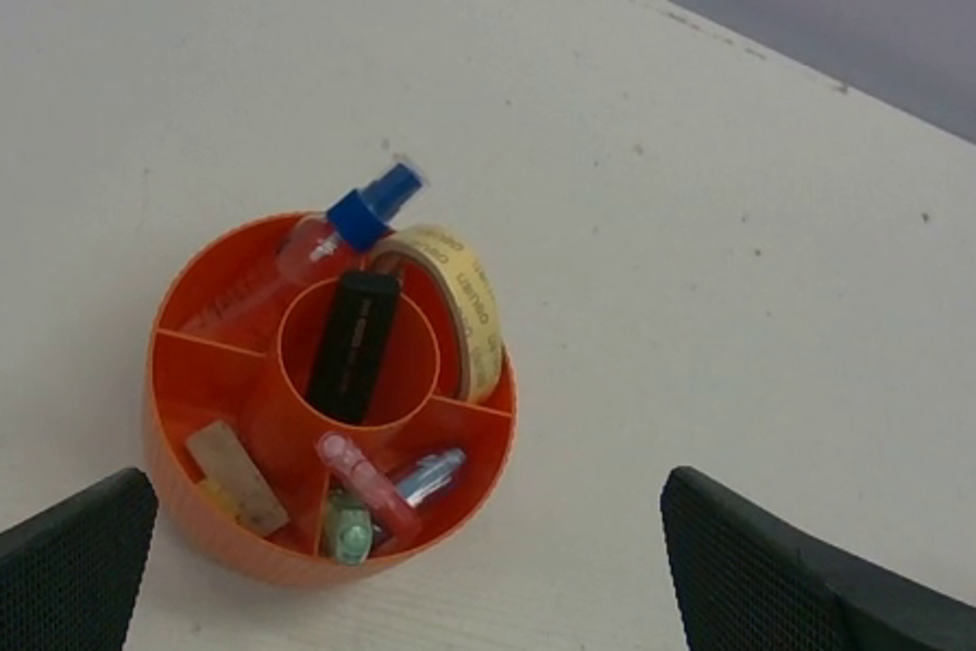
Query: How far must the fingertips go to be at the pink highlighter?
Result: 0.147 m
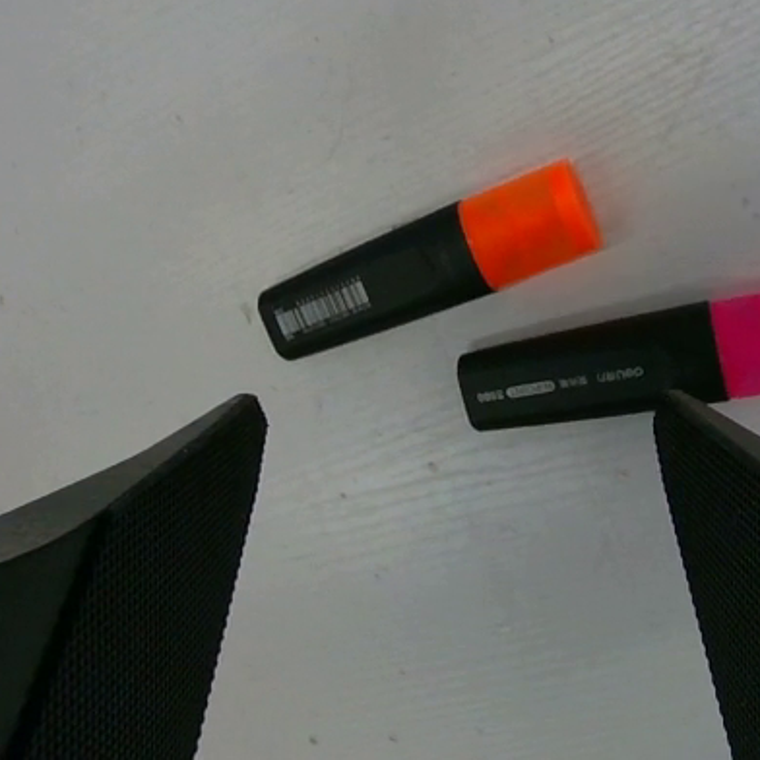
Query: How far must the fingertips go to be at the orange-ended highlighter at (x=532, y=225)?
Result: 0.069 m
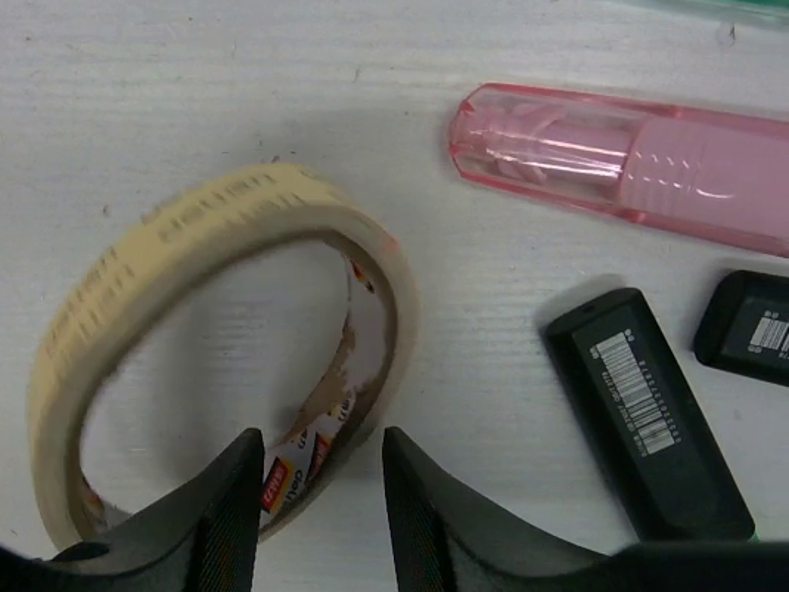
Query: How far must the fingertips go to be at the translucent pink bar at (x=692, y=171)?
Result: 0.101 m
